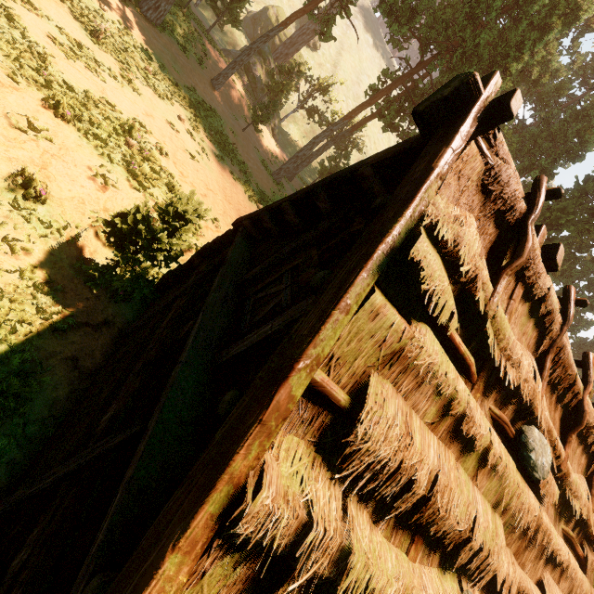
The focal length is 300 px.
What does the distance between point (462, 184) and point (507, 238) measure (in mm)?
1068

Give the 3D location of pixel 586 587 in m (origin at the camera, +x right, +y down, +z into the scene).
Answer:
(5.24, 5.28, 5.39)

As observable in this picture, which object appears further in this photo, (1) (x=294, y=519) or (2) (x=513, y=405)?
(2) (x=513, y=405)

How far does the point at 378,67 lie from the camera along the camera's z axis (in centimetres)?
7069

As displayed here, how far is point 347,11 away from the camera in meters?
21.2

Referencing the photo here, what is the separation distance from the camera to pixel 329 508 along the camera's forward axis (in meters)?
1.84

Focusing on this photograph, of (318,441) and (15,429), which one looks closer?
(318,441)

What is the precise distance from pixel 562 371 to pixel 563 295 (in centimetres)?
116

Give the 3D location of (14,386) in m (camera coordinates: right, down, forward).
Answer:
(-4.72, 1.50, 4.96)

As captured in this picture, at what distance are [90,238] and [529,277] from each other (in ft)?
30.2

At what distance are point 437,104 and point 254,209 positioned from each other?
723 inches

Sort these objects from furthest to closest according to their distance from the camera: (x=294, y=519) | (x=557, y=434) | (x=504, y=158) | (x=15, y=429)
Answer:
(x=15, y=429) → (x=557, y=434) → (x=504, y=158) → (x=294, y=519)

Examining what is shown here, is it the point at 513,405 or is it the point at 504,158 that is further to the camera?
the point at 513,405

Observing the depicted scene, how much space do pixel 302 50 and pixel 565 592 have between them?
203ft

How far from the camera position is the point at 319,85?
35.5m

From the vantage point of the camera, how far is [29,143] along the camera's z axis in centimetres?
687

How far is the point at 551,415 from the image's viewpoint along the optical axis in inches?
182

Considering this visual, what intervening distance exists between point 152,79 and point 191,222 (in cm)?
1485

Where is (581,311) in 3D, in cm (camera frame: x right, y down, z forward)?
(4056, 205, 4234)

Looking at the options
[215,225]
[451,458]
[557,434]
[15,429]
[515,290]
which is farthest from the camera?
[215,225]

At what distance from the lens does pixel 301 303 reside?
3.36 metres

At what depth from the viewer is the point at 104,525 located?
2014 mm

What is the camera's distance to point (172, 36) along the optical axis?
19406mm
